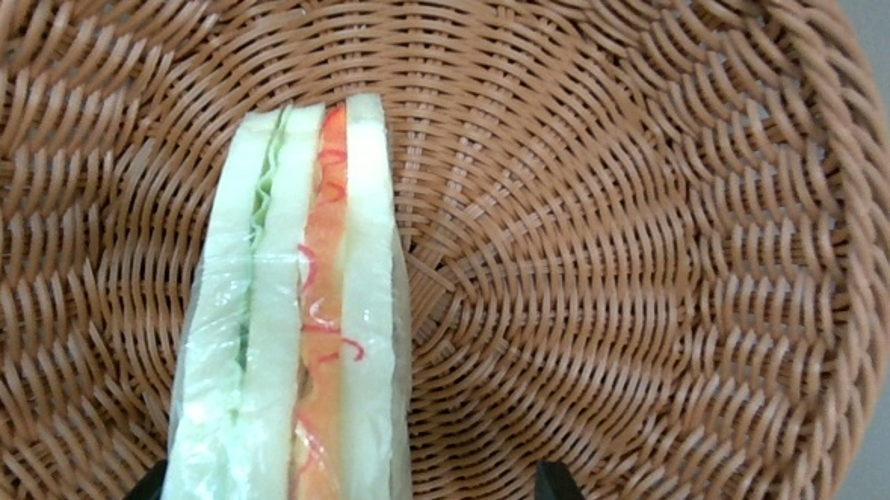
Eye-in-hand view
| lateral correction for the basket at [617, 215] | Right |
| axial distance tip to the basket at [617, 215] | 56 millimeters |
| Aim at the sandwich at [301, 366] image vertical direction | Up |
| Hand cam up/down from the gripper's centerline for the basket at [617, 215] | Up |
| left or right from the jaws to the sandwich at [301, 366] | Left |
